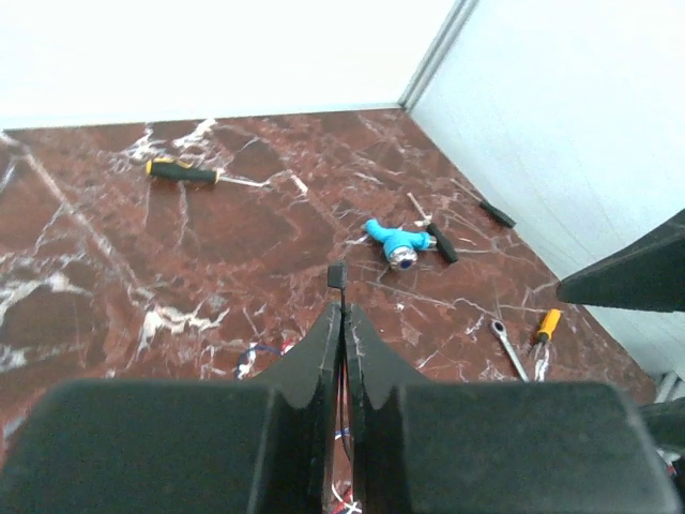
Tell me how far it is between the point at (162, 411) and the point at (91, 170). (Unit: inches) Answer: About 21.2 inches.
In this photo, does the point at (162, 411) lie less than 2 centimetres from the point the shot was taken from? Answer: No.
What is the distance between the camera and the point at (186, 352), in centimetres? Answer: About 39.9 centimetres.
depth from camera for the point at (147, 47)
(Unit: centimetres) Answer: About 51.7 centimetres.
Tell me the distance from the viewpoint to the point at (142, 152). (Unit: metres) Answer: About 0.528 metres.
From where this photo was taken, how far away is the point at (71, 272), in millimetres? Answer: About 401 millimetres.
